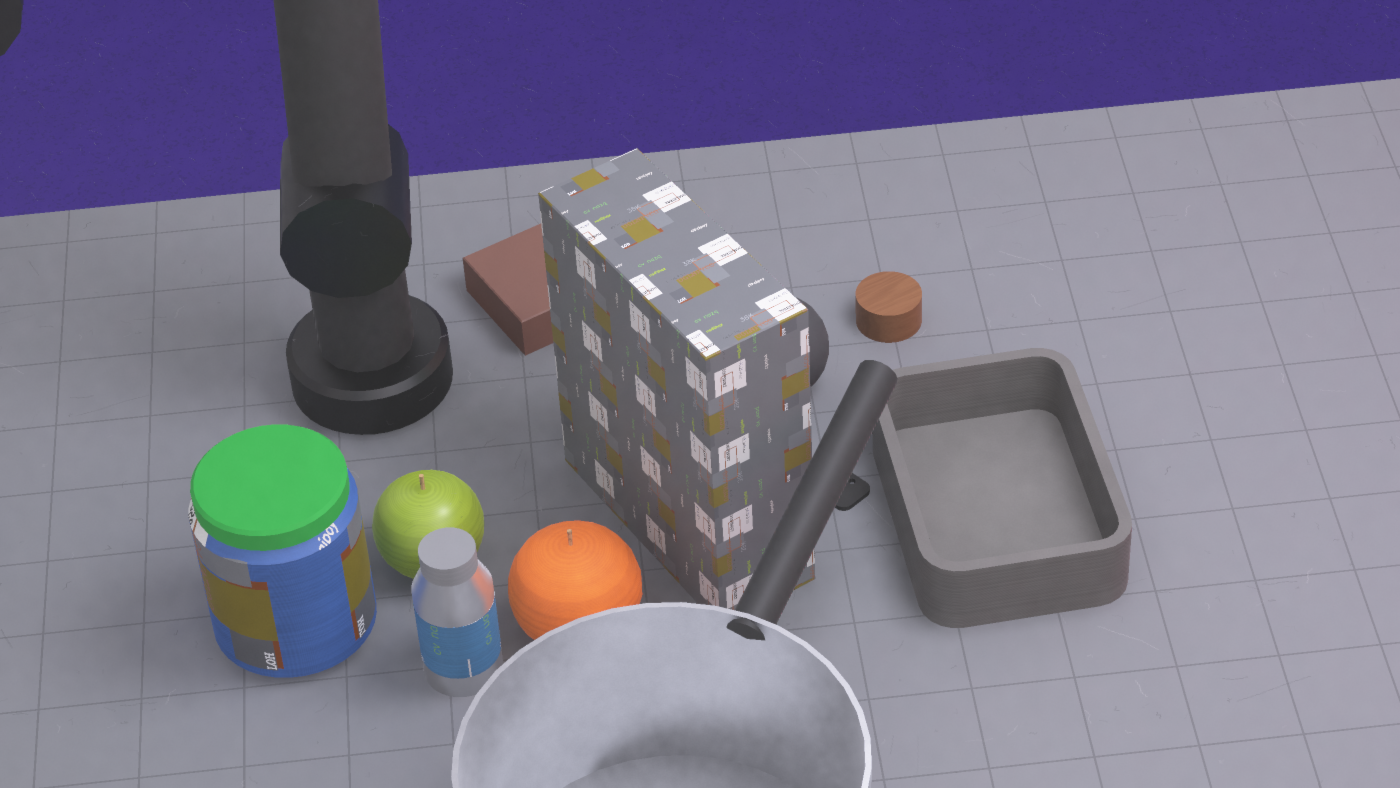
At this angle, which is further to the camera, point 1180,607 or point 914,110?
point 914,110

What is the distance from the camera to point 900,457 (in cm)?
175.3

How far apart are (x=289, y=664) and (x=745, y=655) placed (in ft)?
0.864

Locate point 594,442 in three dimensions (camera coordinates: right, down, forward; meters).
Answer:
(-0.059, 0.027, 1.772)

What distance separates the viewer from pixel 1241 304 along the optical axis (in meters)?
1.897

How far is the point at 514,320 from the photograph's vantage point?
1881 mm

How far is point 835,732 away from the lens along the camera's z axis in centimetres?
157.4

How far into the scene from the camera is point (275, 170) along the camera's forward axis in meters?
3.520

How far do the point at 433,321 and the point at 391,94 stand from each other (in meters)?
1.780

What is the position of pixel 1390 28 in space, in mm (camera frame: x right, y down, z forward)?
(784, -415, 3618)

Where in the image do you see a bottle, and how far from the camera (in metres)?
(455, 614), 1.656 metres

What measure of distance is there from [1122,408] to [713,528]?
294 mm

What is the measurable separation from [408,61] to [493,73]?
10.3 centimetres

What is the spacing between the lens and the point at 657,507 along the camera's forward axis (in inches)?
68.17

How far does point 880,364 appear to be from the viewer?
1661 mm

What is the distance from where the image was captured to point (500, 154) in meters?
3.523

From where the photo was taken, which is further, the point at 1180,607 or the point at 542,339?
the point at 542,339

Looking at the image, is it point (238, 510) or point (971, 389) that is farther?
point (971, 389)

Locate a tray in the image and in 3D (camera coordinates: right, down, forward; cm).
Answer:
(1001, 489), at (16.9, 5.4, 179.0)
